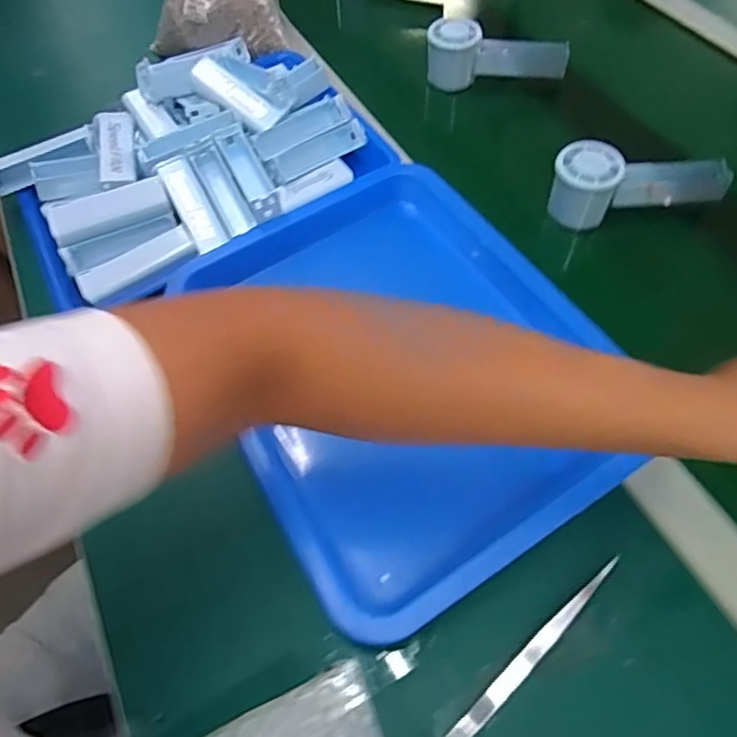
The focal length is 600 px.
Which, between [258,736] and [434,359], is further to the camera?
[258,736]

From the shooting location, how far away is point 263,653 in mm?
393

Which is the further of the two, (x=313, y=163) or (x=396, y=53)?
(x=396, y=53)

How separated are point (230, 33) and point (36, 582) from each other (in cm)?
58.9

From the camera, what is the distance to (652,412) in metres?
0.28

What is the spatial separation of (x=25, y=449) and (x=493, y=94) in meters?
0.68

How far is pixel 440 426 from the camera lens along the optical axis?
1.049 ft

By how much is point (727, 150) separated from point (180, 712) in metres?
0.90

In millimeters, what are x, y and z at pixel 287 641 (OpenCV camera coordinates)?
(-51, 167, 395)

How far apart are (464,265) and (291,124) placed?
0.22m

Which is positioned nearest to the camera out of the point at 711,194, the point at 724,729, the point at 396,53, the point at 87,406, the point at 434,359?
the point at 87,406

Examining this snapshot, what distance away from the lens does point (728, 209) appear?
843mm

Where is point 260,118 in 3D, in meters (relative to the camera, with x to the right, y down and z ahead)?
(-0.105, -0.242, 0.559)

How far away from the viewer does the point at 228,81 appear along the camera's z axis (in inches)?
22.16

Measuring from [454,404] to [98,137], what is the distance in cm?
45.9

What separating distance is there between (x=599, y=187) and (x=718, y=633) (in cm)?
33.2

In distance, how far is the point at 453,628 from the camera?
1.268 ft

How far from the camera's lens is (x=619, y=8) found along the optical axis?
792 mm

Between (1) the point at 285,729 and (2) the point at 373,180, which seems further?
(2) the point at 373,180

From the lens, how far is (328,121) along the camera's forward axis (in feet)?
1.85

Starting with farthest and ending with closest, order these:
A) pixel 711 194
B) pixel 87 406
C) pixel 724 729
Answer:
pixel 711 194, pixel 724 729, pixel 87 406

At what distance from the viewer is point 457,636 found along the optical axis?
1.260 feet

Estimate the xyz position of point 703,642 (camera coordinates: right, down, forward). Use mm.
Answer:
(200, 161, 384)
